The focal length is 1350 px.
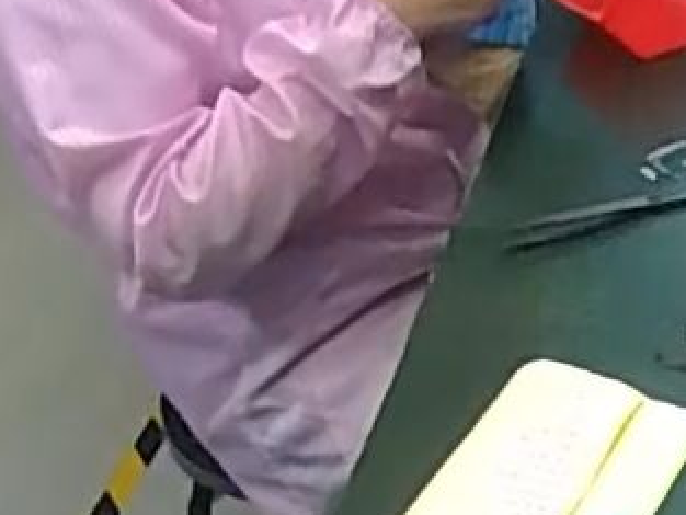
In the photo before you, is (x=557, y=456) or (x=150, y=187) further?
(x=150, y=187)

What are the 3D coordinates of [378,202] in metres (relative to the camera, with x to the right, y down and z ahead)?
(0.027, -0.042, 1.031)

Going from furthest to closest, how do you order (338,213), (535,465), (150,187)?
1. (338,213)
2. (150,187)
3. (535,465)

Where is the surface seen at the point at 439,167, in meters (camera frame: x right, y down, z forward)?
(0.076, -0.071, 1.063)

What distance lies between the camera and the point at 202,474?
3.870 ft

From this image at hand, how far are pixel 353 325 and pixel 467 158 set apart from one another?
0.545ft

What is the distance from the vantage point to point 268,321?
40.67 inches

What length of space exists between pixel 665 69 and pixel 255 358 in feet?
1.234

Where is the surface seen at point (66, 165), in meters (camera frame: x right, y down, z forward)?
(-0.181, -0.061, 0.905)

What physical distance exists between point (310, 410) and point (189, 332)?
11.4cm

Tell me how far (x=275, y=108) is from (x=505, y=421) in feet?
1.144

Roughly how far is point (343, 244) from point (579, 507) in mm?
502

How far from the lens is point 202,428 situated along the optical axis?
111.6 cm

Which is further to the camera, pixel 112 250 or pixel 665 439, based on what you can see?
pixel 112 250

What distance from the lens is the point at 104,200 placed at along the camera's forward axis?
902 mm

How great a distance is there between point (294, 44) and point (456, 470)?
37.4cm

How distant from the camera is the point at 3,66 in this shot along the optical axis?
0.907 metres

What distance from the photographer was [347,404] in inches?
40.45

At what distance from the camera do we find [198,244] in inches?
34.87

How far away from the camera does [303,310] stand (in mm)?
1034

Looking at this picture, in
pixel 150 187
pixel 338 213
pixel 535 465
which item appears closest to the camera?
pixel 535 465

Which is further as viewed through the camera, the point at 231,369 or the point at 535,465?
the point at 231,369

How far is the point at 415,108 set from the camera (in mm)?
1055
